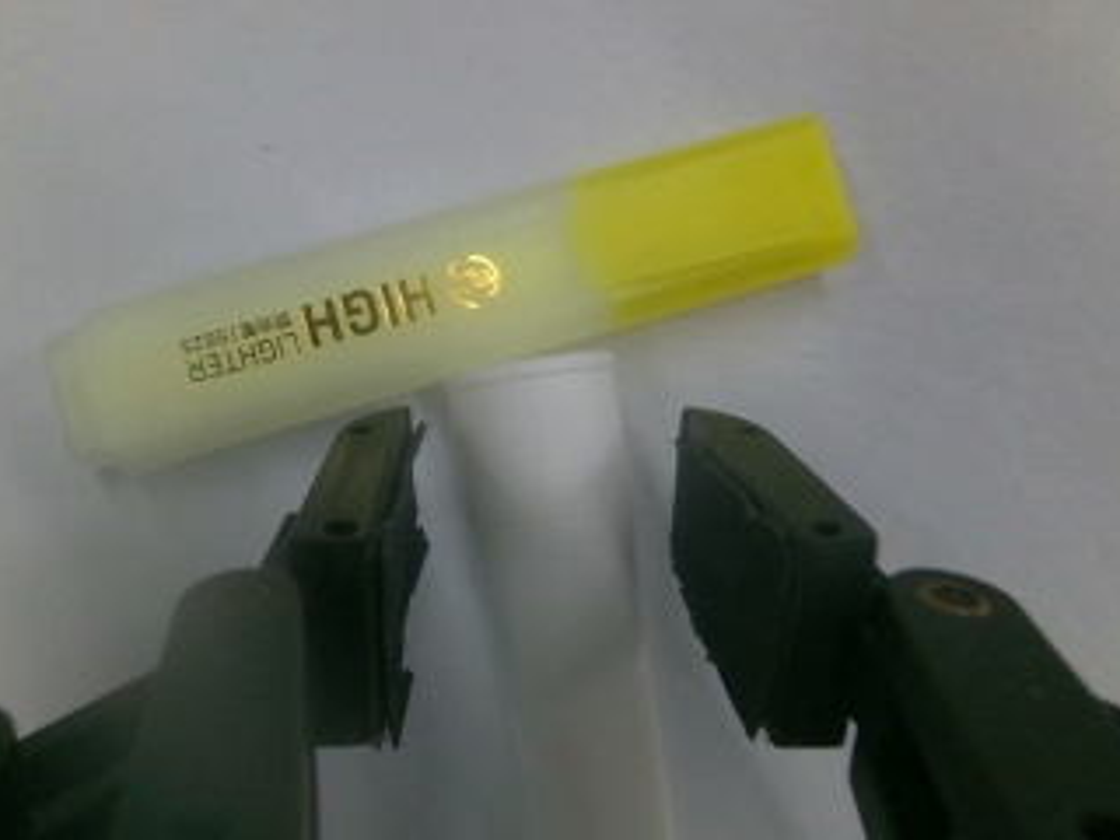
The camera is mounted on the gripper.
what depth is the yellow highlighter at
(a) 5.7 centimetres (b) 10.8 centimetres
(b)
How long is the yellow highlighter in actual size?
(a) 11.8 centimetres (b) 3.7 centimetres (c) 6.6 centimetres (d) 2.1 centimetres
(a)
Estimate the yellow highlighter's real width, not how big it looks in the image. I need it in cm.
2.3 centimetres.
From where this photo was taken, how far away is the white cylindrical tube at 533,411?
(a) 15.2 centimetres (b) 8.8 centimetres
(b)
